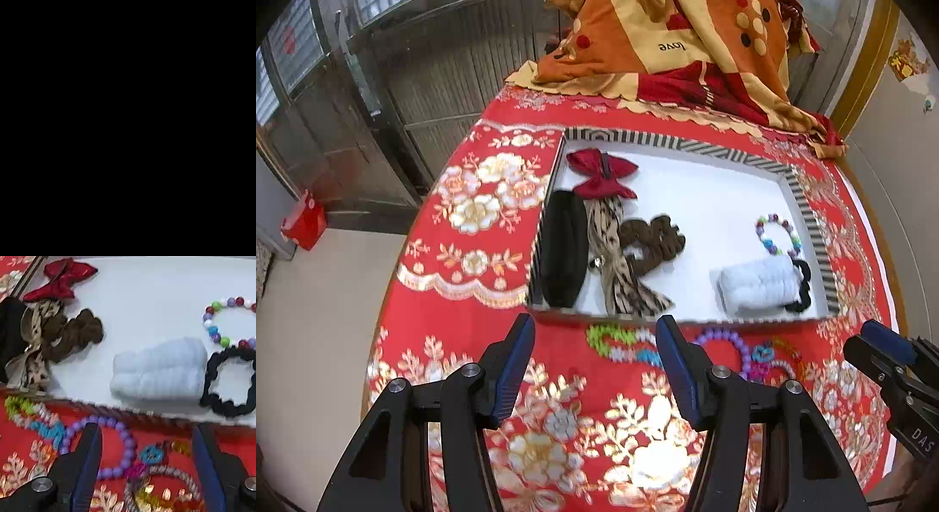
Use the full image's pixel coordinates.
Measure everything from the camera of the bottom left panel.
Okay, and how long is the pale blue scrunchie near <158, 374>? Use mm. 81 mm
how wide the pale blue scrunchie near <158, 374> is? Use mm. 49 mm
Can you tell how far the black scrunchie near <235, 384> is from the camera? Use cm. 24.1 cm
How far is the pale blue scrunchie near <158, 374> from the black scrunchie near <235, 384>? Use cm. 7.4 cm
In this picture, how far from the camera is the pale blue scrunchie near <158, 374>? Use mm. 223 mm
